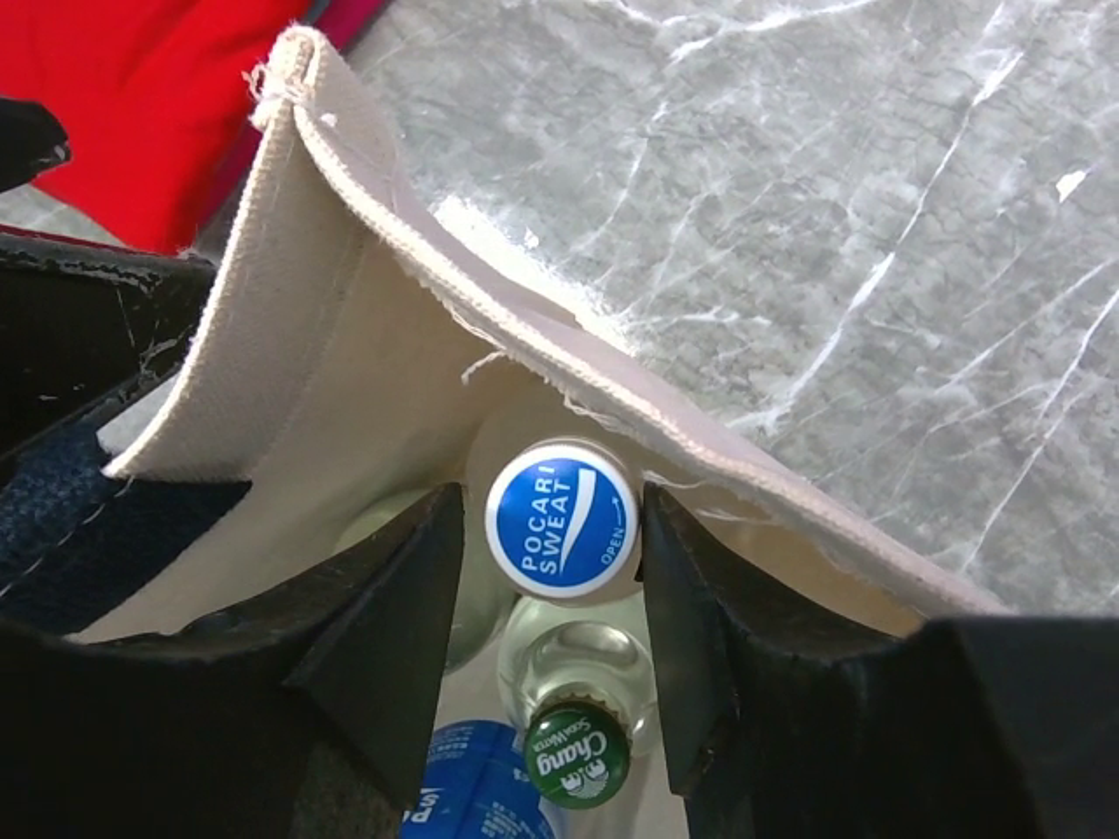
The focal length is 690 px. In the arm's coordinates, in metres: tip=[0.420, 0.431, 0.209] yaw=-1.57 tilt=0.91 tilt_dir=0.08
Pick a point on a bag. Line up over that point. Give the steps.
Bag: pixel (359, 341)
Where the gripper would land: (548, 500)
Offset right in the image ≈ -0.028 m
Offset up in the image ≈ 0.031 m
Image right, in the arm's axes = (cos(yaw), sin(yaw)) = (cos(-1.57), sin(-1.57)) = (0.001, -1.000)
Image up, in the arm's axes = (-sin(yaw), cos(yaw)) = (1.000, 0.001)
Move = offset right * image right + offset up * image up = -0.028 * (0.001, -1.000) + 0.031 * (1.000, 0.001) = (0.031, 0.028) m
Target = tip + move = (0.420, 0.431) + (0.031, 0.028) = (0.451, 0.459) m
Distance to move = sqrt(0.031^2 + 0.028^2) = 0.042 m
Lined up already (within 0.02 m)? 0.042 >= 0.02, so no
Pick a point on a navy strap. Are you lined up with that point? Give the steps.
Navy strap: pixel (88, 537)
Where the gripper would land: (548, 500)
Offset right in the image ≈ -0.050 m
Offset up in the image ≈ 0.001 m
Image right, in the arm's axes = (cos(yaw), sin(yaw)) = (cos(-1.57), sin(-1.57)) = (0.001, -1.000)
Image up, in the arm's axes = (-sin(yaw), cos(yaw)) = (1.000, 0.001)
Move = offset right * image right + offset up * image up = -0.050 * (0.001, -1.000) + 0.001 * (1.000, 0.001) = (0.001, 0.050) m
Target = tip + move = (0.420, 0.431) + (0.001, 0.050) = (0.421, 0.481) m
Distance to move = sqrt(0.001^2 + 0.050^2) = 0.050 m
Lined up (within 0.02 m)? 0.050 >= 0.02, so no
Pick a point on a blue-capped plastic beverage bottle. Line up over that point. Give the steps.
Blue-capped plastic beverage bottle: pixel (479, 794)
Where the gripper would land: (548, 500)
Offset right in the image ≈ -0.027 m
Offset up in the image ≈ -0.092 m
Image right, in the arm's axes = (cos(yaw), sin(yaw)) = (cos(-1.57), sin(-1.57)) = (0.001, -1.000)
Image up, in the arm's axes = (-sin(yaw), cos(yaw)) = (1.000, 0.001)
Move = offset right * image right + offset up * image up = -0.027 * (0.001, -1.000) + (-0.092) * (1.000, 0.001) = (-0.092, 0.027) m
Target = tip + move = (0.420, 0.431) + (-0.092, 0.027) = (0.328, 0.458) m
Distance to move = sqrt((-0.092)^2 + 0.027^2) = 0.096 m
Lined up already (within 0.02 m)? 0.096 >= 0.02, so no
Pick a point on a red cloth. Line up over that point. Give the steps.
Red cloth: pixel (145, 88)
Where the gripper would land: (548, 500)
Offset right in the image ≈ -0.202 m
Offset up in the image ≈ 0.170 m
Image right, in the arm's axes = (cos(yaw), sin(yaw)) = (cos(-1.57), sin(-1.57)) = (0.001, -1.000)
Image up, in the arm's axes = (-sin(yaw), cos(yaw)) = (1.000, 0.001)
Move = offset right * image right + offset up * image up = -0.202 * (0.001, -1.000) + 0.170 * (1.000, 0.001) = (0.170, 0.202) m
Target = tip + move = (0.420, 0.431) + (0.170, 0.202) = (0.590, 0.633) m
Distance to move = sqrt(0.170^2 + 0.202^2) = 0.264 m
Lined up already (within 0.02 m)? 0.264 >= 0.02, so no
